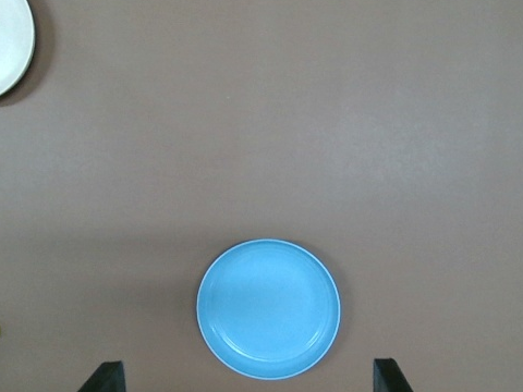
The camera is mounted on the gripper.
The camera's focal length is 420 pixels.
* **distance from fingertips to the blue plate at (269,307):** 43.9 centimeters
